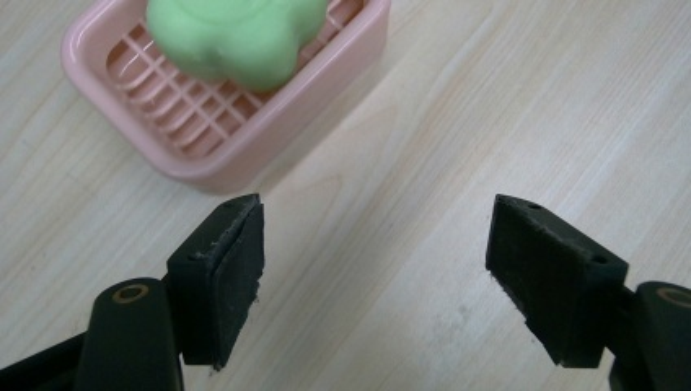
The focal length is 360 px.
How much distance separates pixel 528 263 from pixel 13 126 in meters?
0.221

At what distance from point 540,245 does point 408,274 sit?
0.087 metres

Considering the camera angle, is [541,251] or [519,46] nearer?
[541,251]

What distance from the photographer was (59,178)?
16.3 cm

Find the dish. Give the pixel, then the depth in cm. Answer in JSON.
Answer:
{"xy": [220, 155], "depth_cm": 13.2}

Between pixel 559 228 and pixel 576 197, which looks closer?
pixel 559 228

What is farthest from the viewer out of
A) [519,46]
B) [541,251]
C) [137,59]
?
[519,46]

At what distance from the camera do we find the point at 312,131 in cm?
16.7

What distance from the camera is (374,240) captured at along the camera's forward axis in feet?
0.532

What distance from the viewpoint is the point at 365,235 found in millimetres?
162

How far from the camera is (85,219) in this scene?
0.161 meters

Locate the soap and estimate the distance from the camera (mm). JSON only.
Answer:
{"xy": [237, 36], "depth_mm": 117}

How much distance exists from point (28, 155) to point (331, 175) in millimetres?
142

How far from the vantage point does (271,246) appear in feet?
0.528

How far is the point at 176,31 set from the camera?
118 millimetres

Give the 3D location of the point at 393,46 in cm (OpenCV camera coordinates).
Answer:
(2.3, -7.3, 17.1)

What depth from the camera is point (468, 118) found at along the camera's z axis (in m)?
0.169

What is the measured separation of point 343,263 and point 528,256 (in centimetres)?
9.1

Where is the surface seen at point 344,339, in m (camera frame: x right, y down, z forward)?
(0.000, 0.064, 0.158)
